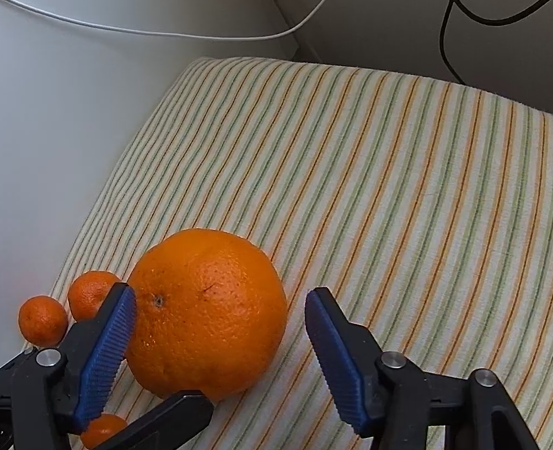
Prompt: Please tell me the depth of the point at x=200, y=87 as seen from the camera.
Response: Maybe 9.1in.

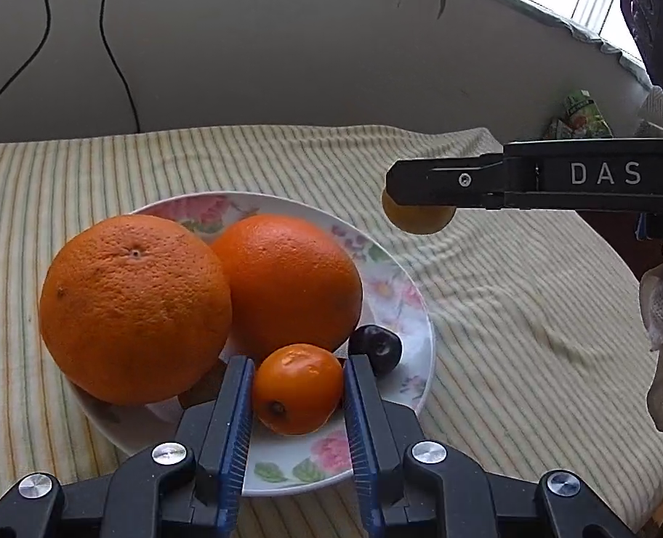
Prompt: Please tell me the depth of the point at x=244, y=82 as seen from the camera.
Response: Maybe 19.7in.

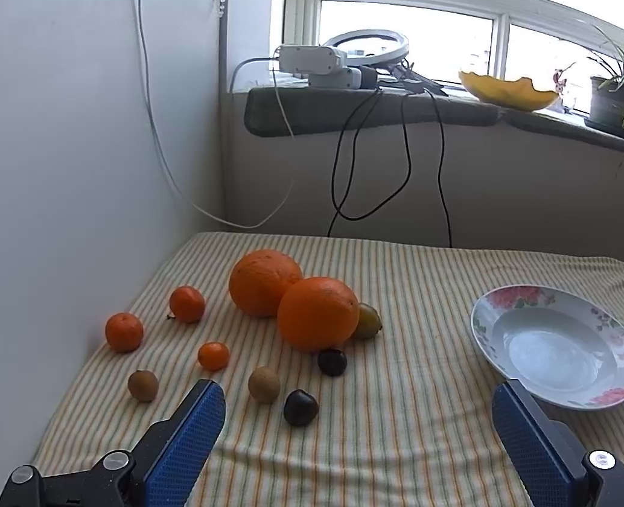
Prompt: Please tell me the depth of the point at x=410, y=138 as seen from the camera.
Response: Maybe 22.2in.

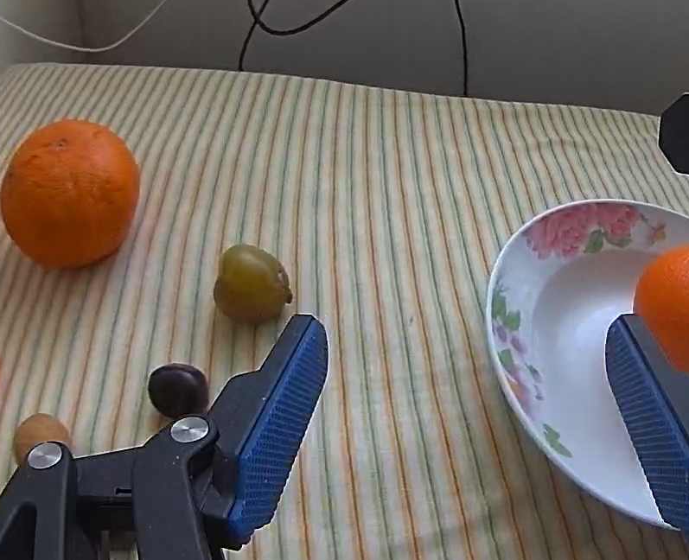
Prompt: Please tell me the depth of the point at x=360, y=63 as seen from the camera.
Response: Maybe 18.9in.

